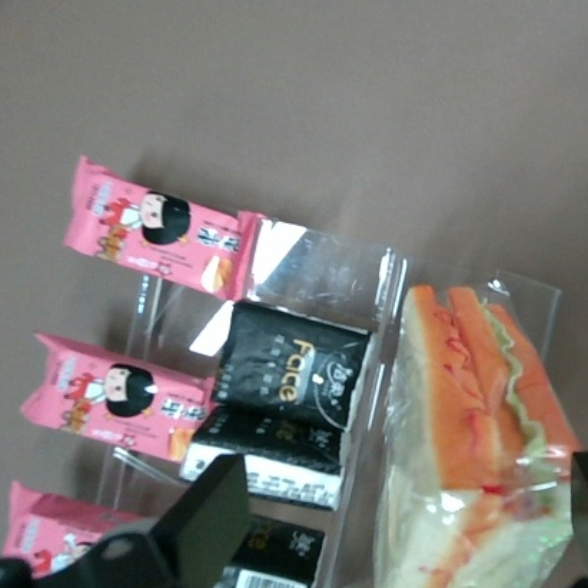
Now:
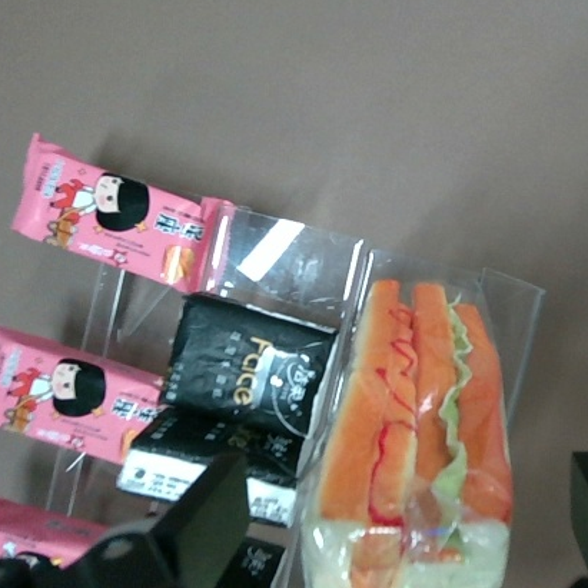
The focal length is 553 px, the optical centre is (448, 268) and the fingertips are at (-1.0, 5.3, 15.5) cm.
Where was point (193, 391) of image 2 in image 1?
[243, 390]
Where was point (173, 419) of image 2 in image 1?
[226, 416]
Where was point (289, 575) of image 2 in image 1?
[336, 555]
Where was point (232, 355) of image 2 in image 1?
[277, 356]
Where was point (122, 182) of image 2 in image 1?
[165, 199]
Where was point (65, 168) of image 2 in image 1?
[113, 187]
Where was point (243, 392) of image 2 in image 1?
[288, 390]
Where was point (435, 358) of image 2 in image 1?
[485, 353]
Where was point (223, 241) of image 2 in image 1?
[260, 251]
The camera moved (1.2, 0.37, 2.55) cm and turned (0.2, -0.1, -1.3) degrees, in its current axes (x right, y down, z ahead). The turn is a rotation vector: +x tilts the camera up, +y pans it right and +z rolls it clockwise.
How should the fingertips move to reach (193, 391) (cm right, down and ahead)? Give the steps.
Match in image 1: (243, 390)
Lens distortion: small
With the camera's turn undone = (243, 390) rotated by (-0.2, 0.1, 1.3) degrees = (241, 387)
Shift in x = 241 - 193 = 48 px
Pixels from centre = 241 - 448 = -207 px
Depth = (focal length × move right - pixels from centre × move ahead) / shift = (553 × 1.2 - (-207) × 2.55) / 48 = (663.6 - (-527.85)) / 48 = 1191.45 / 48 = 24.8 cm
Right of the camera = (x - centre x) × depth / focal length = (193 - 448) × 24.8 / 553 = -11.4 cm
Down from the camera = (y - centre y) × depth / focal length = (391 - 268) × 24.8 / 553 = 5.5 cm
From the fingertips = (right, down, depth) - fingertips = (-11.4, 5.5, 24.8) - (-1.0, 5.3, 15.5) = (-10.4, 0.2, 9.3) cm
Between the fingers? no
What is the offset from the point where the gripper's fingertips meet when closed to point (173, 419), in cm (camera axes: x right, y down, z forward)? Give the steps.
Match in image 1: (226, 416)
Lens distortion: small
With the camera's turn undone = (226, 416) rotated by (-0.2, 0.1, 1.3) degrees = (224, 413)
Shift in x = 224 - 173 = 51 px
Pixels from centre = 224 - 448 = -224 px
Depth = (focal length × move right - pixels from centre × move ahead) / shift = (553 × 1.2 - (-224) × 2.55) / 51 = (663.6 - (-571.2)) / 51 = 1234.8 / 51 = 24.2 cm
Right of the camera = (x - centre x) × depth / focal length = (173 - 448) × 24.2 / 553 = -12.0 cm
Down from the camera = (y - centre y) × depth / focal length = (419 - 268) × 24.2 / 553 = 6.6 cm
From the fingertips = (right, down, depth) - fingertips = (-12.0, 6.6, 24.2) - (-1.0, 5.3, 15.5) = (-11.0, 1.3, 8.7) cm
Between the fingers? no
